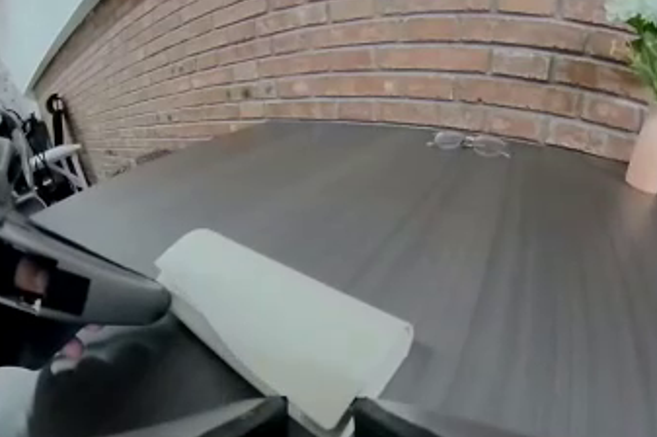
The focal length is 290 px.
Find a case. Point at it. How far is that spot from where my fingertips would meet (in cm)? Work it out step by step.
Where the fingertips would meet: at (301, 391), depth ≈ 10.7 cm
Case: at (275, 311), depth ≈ 13.9 cm
Ahead = object depth - fingertip depth = 13.9 - 10.7 = 3.2 cm
Right of the fingertips ≈ -1.4 cm
Down from the fingertips ≈ -2.5 cm
Total distance = √(ahead² + right² + down²) = √(3.2² + (-1.4)² + (-2.5)²) = 4.3 cm
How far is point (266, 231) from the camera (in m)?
0.267
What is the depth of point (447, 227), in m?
0.246
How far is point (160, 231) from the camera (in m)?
0.291
